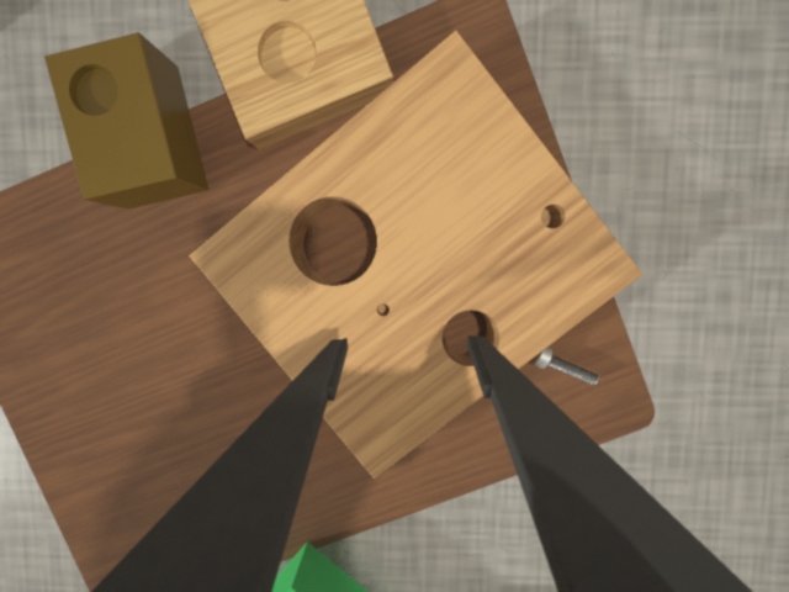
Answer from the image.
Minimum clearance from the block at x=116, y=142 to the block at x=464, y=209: 1 inch
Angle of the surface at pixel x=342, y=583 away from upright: 0°
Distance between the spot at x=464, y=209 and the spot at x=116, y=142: 6 inches
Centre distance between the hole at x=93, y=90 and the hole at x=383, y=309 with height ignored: 6 inches
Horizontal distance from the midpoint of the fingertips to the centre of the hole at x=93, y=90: 7 inches
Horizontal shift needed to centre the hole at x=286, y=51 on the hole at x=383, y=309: 5 inches
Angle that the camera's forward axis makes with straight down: 5°
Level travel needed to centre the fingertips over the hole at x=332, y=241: 2 inches
